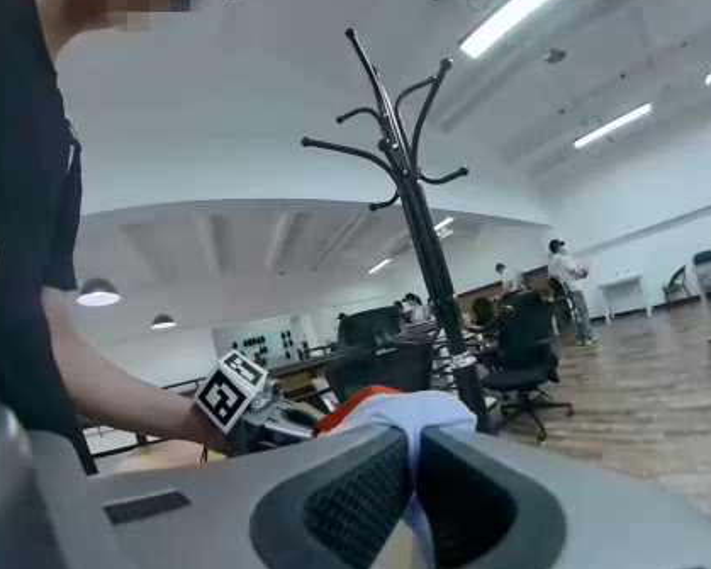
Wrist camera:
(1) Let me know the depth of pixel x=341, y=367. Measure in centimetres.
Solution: 103.9 centimetres.
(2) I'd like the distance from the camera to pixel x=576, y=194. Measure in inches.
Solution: 136.9 inches.
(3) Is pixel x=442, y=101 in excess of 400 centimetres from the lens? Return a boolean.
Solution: False
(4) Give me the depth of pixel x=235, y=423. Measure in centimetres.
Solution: 28.3 centimetres.
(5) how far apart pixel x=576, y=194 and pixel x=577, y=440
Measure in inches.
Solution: 176.1 inches.
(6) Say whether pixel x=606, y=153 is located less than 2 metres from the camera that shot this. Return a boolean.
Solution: False
